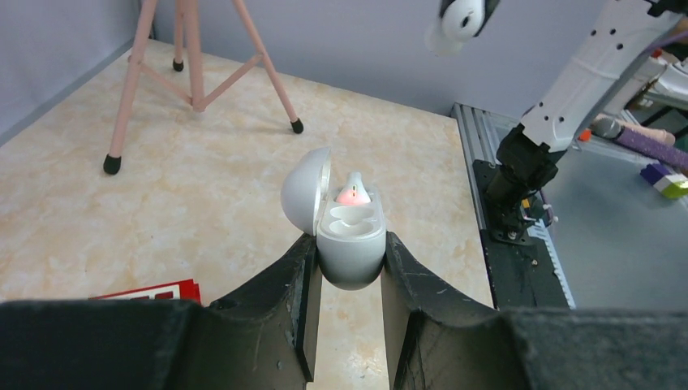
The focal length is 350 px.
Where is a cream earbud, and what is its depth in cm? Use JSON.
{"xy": [352, 197], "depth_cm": 13.3}
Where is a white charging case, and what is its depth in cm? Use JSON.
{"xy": [347, 227], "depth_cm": 11.9}
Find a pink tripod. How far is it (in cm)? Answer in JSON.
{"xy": [199, 99], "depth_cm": 57.1}
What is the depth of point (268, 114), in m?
0.659
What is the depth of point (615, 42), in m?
0.401
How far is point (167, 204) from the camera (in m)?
0.472
